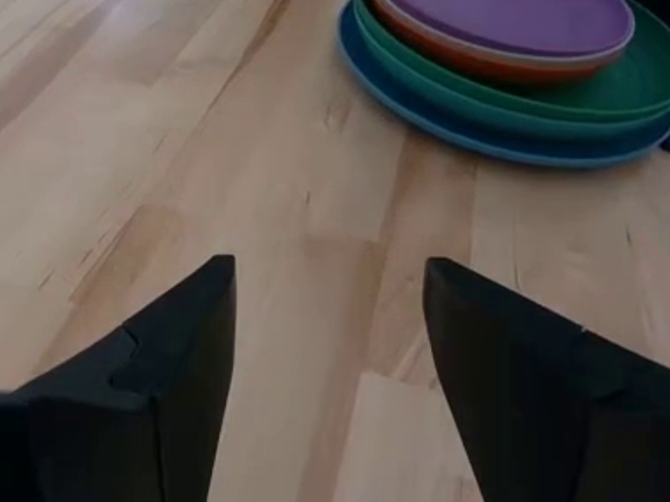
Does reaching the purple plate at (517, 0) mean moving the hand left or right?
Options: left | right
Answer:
right
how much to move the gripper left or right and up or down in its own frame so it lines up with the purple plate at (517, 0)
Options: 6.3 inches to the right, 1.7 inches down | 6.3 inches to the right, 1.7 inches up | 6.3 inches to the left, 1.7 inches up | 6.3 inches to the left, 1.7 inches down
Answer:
6.3 inches to the right, 1.7 inches up
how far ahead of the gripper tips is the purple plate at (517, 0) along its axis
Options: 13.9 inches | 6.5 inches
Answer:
13.9 inches
